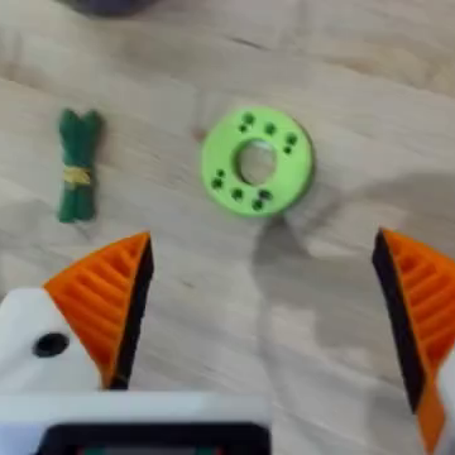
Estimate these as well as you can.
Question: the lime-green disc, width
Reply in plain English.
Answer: Looks like 8.8 cm.

